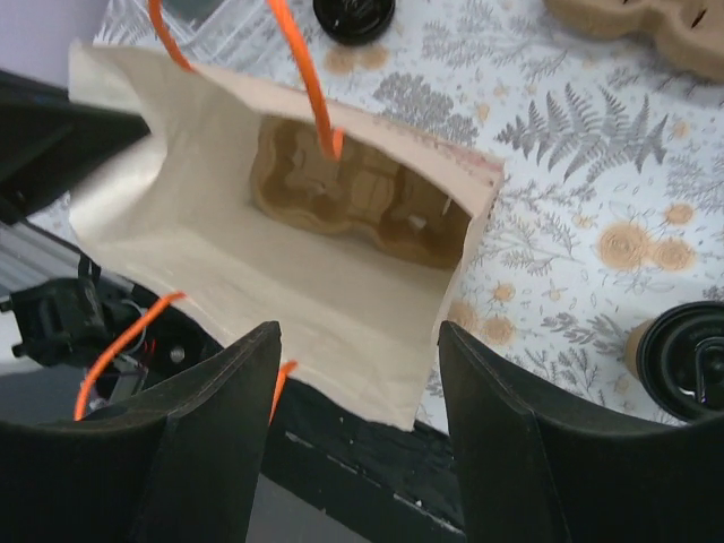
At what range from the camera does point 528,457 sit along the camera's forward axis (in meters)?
0.07

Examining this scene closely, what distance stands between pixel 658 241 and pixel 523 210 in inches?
4.90

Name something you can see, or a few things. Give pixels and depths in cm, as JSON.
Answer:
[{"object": "black lid", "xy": [684, 360], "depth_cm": 30.4}, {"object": "moulded pulp cup carrier", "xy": [339, 198], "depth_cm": 40.8}, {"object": "tan paper bag", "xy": [226, 260], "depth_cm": 30.2}]

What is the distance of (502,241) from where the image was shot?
44.7cm

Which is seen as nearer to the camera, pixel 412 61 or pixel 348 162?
pixel 348 162

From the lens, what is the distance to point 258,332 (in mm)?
133

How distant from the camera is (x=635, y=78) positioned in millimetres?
428

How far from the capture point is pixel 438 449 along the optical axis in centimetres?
44.4

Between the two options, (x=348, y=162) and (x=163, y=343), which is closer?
(x=348, y=162)

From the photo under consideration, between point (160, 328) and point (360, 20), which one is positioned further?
point (160, 328)

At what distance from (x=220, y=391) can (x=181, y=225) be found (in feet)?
0.78

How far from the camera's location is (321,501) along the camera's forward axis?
469 millimetres

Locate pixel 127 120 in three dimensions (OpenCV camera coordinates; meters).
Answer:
(-0.127, -0.084, 0.238)

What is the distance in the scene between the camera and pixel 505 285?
442 millimetres

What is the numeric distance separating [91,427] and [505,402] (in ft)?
0.22

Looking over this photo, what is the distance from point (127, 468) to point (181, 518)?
0.077ft

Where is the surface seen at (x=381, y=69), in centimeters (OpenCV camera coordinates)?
(2.2, -23.4, 50.1)

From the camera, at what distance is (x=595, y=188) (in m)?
0.43
